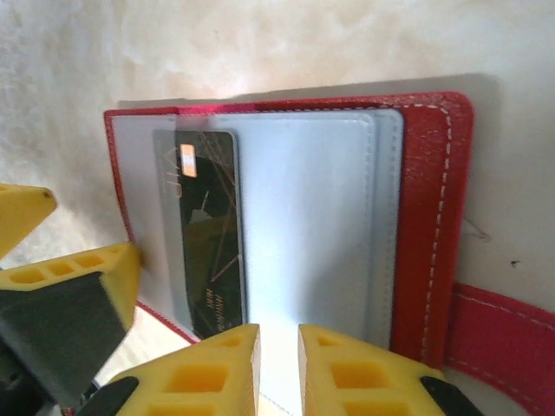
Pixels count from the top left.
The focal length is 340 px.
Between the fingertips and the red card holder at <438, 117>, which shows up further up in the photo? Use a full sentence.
In the photo, the red card holder at <438, 117> appears further up.

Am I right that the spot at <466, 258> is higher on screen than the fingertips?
Yes.

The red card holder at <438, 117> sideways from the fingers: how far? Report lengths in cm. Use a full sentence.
The lateral shift required before the jaws line up with the red card holder at <438, 117> is 3.3 cm right.

